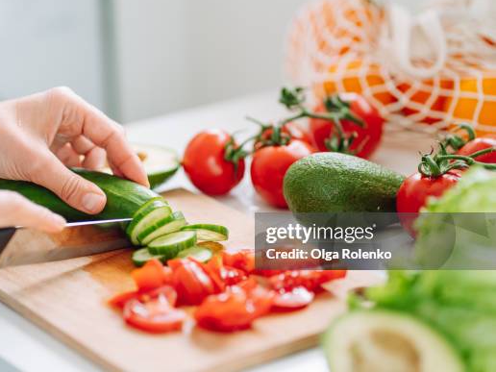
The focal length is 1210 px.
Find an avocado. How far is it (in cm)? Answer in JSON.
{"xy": [340, 185], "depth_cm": 98.9}
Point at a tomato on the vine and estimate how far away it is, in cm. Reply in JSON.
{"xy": [350, 126], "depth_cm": 119.4}
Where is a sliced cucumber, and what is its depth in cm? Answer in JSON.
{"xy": [172, 243], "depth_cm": 95.4}
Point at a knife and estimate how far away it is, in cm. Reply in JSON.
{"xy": [51, 255], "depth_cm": 96.0}
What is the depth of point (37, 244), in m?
0.95
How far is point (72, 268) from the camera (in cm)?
95.8
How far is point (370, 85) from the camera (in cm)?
124.4
